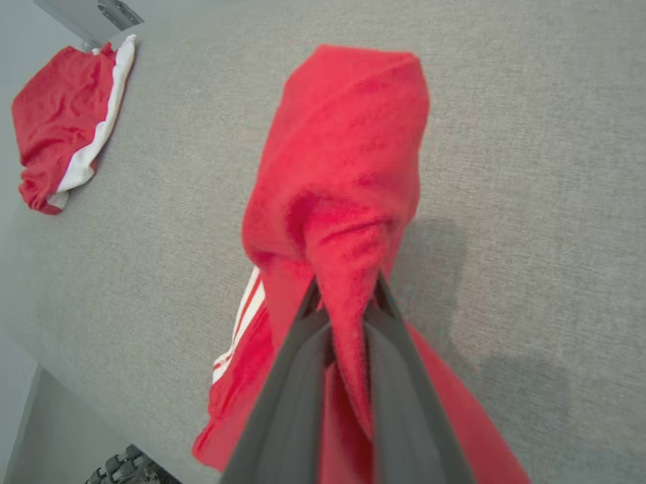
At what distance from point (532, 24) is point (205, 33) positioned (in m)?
0.35

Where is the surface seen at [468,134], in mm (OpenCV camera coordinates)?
(99, -74, 222)

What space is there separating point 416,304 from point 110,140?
0.41 metres

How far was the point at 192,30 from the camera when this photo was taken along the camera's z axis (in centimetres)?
41.8

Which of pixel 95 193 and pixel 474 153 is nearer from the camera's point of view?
pixel 474 153

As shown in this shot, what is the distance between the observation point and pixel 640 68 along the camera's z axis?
0.19 metres

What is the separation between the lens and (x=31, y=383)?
845mm

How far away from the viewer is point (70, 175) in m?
0.39

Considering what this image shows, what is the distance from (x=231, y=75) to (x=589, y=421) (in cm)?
39.8

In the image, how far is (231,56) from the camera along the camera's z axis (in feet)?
1.18

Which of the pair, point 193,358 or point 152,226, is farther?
point 152,226

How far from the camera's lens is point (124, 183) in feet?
1.21

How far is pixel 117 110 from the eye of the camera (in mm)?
416

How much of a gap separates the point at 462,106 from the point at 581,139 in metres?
0.08

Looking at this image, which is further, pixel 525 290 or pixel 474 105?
pixel 474 105

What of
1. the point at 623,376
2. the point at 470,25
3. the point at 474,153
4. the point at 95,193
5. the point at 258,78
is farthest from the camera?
the point at 95,193

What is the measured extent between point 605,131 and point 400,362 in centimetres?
21.8

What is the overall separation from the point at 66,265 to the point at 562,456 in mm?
487

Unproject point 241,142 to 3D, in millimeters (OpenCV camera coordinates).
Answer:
(-75, -92, 308)

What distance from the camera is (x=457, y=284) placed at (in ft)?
0.66

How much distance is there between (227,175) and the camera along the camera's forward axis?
0.995 ft

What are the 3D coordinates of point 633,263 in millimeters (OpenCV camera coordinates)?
(166, 12, 167)

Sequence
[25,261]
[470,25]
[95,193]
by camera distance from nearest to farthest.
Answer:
[470,25] → [95,193] → [25,261]
